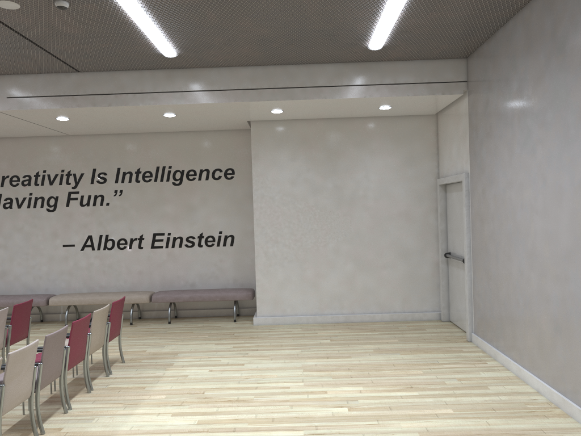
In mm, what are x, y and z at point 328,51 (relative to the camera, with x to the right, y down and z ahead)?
(492, -2171, 6563)

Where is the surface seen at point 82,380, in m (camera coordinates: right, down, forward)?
(-2.48, 1.93, 6.01)

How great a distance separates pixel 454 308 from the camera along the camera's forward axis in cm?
818

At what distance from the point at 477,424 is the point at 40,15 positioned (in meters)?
5.74

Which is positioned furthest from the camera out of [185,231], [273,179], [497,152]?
[185,231]

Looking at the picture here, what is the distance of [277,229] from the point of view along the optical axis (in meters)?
8.66

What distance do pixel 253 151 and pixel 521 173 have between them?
4510mm

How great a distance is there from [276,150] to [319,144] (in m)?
0.76

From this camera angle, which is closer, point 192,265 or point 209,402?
point 209,402

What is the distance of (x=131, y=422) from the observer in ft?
15.6

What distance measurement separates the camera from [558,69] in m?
4.63

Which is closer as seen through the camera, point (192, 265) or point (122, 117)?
point (122, 117)

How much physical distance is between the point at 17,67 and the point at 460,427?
6.89 metres

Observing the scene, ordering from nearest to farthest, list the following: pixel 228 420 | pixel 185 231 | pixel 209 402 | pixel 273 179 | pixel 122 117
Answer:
pixel 228 420 < pixel 209 402 < pixel 122 117 < pixel 273 179 < pixel 185 231

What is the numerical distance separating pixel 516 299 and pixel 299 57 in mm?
4060

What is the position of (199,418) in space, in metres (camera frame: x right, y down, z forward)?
(-0.87, 1.90, 4.79)

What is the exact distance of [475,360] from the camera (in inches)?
248

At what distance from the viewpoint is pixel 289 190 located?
864cm

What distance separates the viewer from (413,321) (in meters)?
8.54

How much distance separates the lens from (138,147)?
9523 mm

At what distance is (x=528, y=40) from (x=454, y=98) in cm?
212

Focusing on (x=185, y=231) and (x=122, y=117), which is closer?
(x=122, y=117)

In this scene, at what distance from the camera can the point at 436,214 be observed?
28.3ft
